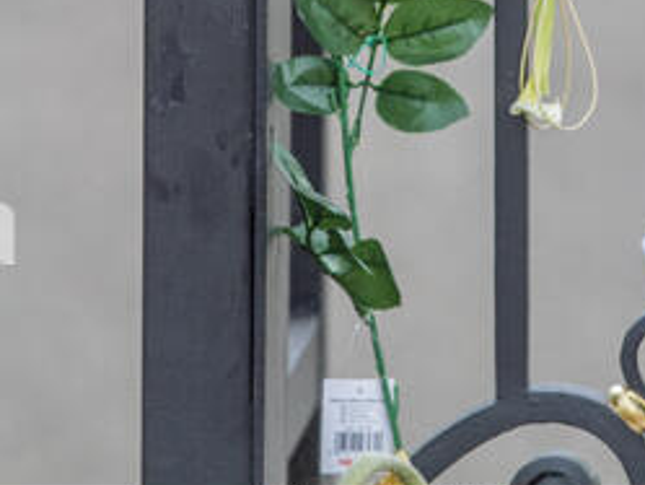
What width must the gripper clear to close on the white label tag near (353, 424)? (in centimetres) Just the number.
4.1
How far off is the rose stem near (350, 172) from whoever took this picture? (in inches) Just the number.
59.5
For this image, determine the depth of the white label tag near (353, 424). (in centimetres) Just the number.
163.1
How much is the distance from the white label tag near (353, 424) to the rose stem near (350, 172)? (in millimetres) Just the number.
200
